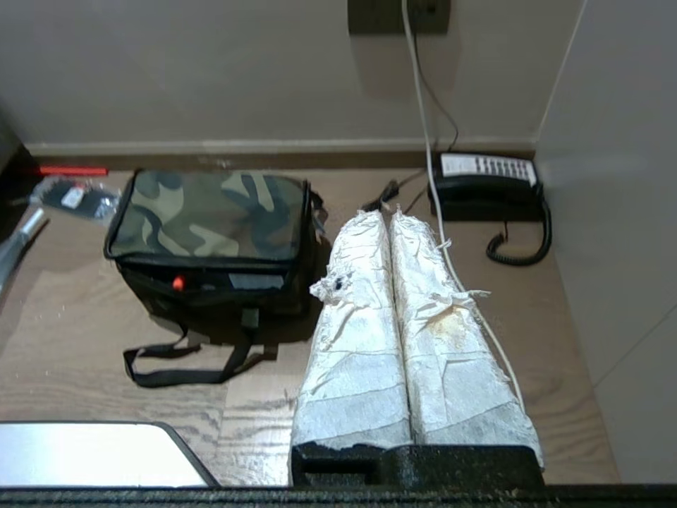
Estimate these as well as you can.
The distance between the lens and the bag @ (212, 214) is 75.6 cm.
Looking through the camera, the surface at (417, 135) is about 98.4 cm away.
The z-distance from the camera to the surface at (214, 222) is 74.8 cm.
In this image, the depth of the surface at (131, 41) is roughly 84.0 cm.
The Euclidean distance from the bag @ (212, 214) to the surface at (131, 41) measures 37.7 cm.
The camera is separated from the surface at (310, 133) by 99.3 cm.
